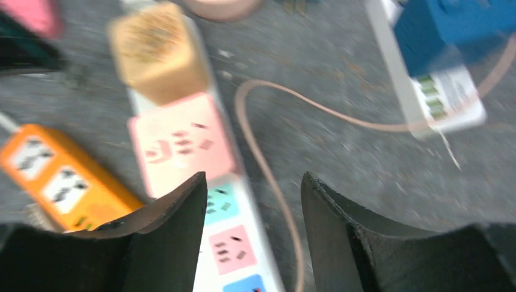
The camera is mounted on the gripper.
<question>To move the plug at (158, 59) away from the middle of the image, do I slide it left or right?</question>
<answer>left</answer>
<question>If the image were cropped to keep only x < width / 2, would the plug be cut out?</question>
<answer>no</answer>
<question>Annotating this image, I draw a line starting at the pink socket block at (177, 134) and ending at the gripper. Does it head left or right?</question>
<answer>right</answer>
